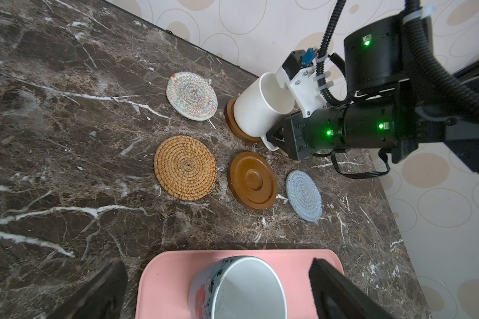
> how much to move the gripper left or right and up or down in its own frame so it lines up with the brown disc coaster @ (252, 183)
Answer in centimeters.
7.0 cm to the right, then 9.9 cm down
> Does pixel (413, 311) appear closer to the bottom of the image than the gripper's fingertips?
yes
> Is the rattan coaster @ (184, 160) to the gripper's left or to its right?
left
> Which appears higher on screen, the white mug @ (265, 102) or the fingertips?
the white mug @ (265, 102)
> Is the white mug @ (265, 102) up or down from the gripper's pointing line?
up
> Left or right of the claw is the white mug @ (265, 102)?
right
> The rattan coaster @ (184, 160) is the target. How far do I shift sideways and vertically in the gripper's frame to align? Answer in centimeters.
5.2 cm to the left, then 4.2 cm down
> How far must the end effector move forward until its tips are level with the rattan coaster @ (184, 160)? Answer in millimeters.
about 217 mm
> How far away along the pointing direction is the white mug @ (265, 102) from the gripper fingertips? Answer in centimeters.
about 27.0 cm
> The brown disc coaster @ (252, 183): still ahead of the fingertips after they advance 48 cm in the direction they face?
no
